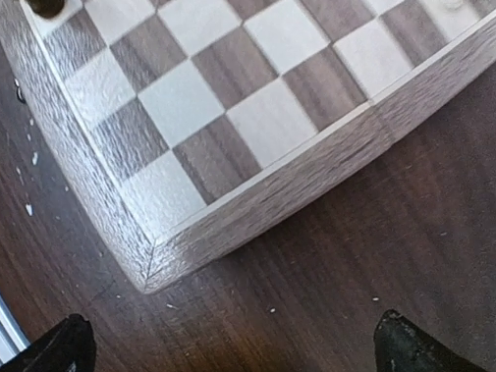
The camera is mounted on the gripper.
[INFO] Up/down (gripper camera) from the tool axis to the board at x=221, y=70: up
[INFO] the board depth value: 14.7 cm
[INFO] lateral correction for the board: left by 0.5 cm
